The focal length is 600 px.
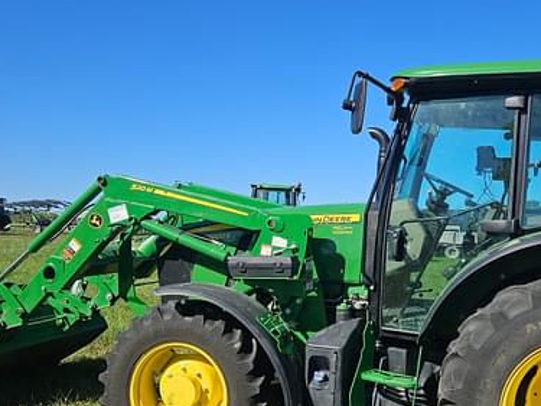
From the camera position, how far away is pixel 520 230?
3.35 meters

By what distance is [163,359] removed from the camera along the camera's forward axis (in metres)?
4.01

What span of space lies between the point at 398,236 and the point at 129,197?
207 cm

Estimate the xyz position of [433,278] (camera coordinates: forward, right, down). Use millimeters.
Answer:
(3674, 1019, 469)

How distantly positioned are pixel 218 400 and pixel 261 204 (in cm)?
156

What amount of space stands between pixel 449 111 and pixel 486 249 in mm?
879

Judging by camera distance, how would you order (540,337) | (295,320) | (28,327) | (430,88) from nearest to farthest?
(540,337), (430,88), (295,320), (28,327)

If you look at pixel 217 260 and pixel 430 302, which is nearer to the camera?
pixel 430 302

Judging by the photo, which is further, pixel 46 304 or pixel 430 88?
pixel 46 304

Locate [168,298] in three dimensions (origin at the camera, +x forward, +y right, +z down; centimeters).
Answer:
(410, -68, 64)

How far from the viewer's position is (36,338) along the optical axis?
206 inches

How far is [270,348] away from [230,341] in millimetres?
273

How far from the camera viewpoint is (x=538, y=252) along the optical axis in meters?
3.18

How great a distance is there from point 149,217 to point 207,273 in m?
0.65

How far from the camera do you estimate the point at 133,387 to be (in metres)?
3.94

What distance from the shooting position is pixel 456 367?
3014 millimetres

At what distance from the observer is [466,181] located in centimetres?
362

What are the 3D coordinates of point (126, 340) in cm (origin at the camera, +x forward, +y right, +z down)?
(399, -93, 90)

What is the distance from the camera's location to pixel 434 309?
331 cm

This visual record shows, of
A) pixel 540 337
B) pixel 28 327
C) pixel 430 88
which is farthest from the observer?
pixel 28 327

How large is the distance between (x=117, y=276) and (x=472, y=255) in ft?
9.11

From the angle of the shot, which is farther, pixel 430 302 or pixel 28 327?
pixel 28 327

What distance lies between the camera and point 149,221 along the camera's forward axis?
4.64 m
